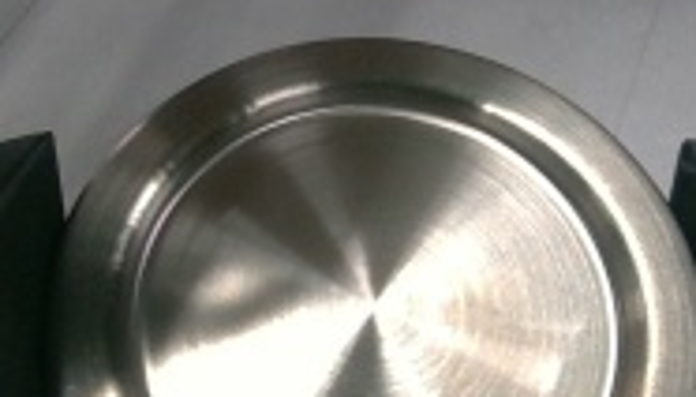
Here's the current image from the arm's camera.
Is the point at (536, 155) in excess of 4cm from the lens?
yes
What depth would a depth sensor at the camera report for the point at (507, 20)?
13.0cm
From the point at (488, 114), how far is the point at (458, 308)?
2.3cm
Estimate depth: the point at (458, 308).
8.4cm
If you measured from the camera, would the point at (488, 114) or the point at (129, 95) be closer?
the point at (488, 114)
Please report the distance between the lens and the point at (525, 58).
12.7cm
